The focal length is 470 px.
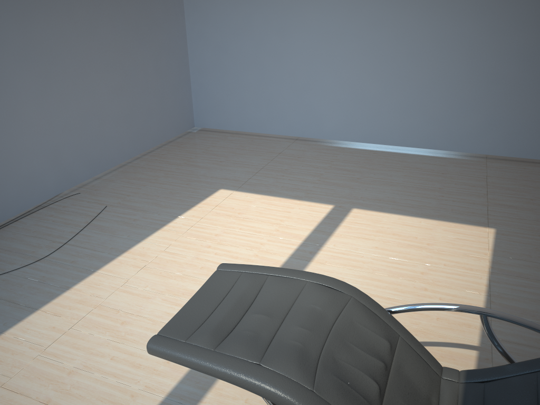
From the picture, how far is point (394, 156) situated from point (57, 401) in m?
4.47

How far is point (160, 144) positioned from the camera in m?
6.21

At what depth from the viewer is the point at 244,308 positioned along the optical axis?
1928 millimetres

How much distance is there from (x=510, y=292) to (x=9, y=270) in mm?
3578

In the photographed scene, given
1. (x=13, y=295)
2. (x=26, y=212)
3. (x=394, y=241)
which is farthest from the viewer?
(x=26, y=212)

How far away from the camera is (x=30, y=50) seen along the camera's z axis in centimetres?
417

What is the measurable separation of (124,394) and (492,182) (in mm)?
4103

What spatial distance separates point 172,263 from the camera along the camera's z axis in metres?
3.53

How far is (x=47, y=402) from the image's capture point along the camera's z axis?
235 cm

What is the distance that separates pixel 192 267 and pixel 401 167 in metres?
2.91

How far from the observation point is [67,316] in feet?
9.77

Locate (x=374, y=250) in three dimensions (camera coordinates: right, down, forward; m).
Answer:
(0.81, 0.38, 3.65)

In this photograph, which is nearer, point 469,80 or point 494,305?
point 494,305

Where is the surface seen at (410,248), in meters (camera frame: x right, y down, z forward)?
(1.10, 0.36, 3.67)

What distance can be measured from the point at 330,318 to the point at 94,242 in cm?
262

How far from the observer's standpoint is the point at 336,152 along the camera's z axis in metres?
5.85

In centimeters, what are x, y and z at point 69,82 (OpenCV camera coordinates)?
(-199, -119, 464)

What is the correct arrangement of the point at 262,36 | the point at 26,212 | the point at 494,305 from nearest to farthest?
the point at 494,305 < the point at 26,212 < the point at 262,36

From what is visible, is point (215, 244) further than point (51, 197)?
No

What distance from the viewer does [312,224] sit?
13.4 ft

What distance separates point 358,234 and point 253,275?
1.96 m

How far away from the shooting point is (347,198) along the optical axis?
4.57 metres

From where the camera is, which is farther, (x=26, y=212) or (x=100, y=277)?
(x=26, y=212)
